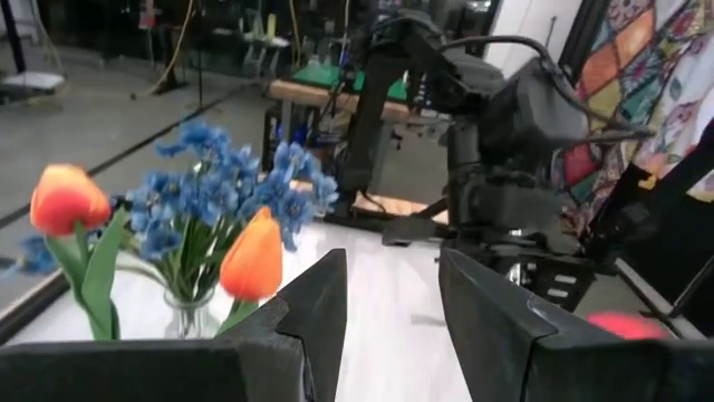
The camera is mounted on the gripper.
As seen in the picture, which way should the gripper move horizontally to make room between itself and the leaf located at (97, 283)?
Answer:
Right.
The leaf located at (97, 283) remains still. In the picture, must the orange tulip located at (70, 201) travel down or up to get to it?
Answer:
Down.
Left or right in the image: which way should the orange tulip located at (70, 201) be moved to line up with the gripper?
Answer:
Right.
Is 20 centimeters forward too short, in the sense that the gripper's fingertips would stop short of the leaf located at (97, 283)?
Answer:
No.
